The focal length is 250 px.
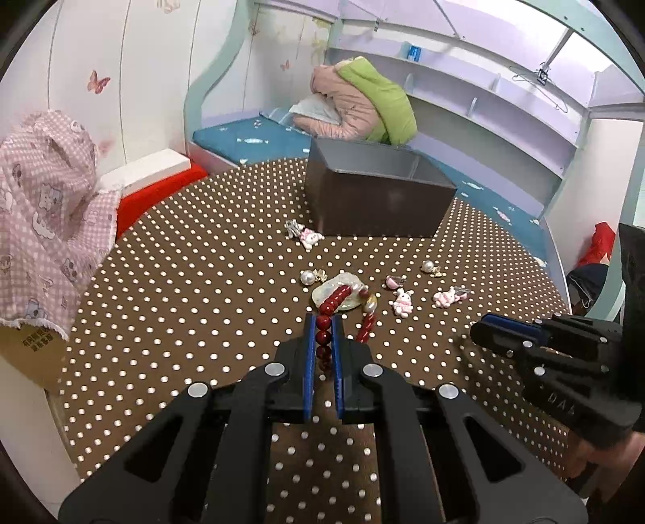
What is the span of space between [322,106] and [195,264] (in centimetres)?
139.2

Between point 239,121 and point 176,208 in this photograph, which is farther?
point 239,121

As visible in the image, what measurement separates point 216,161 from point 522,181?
71.63 inches

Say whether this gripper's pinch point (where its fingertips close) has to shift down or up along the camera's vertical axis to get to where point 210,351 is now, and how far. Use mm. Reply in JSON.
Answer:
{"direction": "down", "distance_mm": 23}

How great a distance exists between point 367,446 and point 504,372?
5.29 inches

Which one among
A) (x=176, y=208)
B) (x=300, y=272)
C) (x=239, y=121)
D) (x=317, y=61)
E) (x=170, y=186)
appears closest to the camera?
(x=300, y=272)

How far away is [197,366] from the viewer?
4.97 inches

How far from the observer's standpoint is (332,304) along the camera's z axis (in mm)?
128

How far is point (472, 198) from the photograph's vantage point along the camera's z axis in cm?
112.8

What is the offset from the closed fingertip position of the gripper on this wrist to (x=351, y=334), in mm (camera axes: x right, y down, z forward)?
(20, 17, 33)

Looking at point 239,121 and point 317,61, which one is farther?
point 317,61

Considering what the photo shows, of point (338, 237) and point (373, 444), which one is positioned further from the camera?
point (338, 237)

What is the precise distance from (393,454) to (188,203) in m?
0.278

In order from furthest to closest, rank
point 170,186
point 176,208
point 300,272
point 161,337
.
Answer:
point 170,186 → point 176,208 → point 300,272 → point 161,337

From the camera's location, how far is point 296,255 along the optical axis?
210 millimetres

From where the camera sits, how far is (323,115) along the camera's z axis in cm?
125.0

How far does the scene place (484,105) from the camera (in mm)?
1064

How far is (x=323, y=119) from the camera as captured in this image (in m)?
1.250

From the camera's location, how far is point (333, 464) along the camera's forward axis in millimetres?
99

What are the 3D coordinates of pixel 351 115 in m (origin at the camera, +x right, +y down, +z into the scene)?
(0.150, -0.764, 1.150)

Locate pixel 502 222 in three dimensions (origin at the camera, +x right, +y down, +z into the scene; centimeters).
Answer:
(92.3, -19.1, 101.8)

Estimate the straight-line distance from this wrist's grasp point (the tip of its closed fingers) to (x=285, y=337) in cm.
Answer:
3.8

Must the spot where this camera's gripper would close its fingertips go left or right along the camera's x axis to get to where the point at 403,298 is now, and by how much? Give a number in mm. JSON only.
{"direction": "right", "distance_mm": 64}

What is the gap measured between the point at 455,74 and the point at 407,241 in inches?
63.84

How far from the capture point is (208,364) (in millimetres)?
129

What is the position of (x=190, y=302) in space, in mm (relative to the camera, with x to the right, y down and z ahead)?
(-95, 31, 157)

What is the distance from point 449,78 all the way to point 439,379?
1732 millimetres
